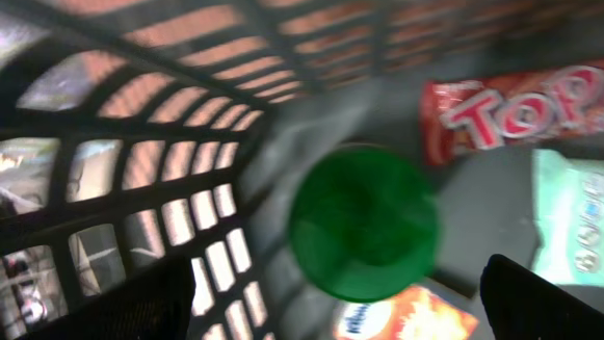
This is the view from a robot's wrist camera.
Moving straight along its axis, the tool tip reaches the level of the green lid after 4 centimetres.
